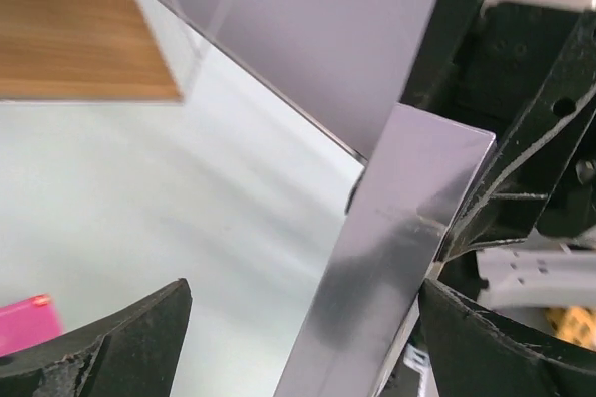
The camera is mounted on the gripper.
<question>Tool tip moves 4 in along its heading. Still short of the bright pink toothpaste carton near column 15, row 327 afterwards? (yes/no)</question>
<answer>No</answer>
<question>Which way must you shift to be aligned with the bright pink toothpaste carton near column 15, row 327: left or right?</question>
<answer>Left</answer>
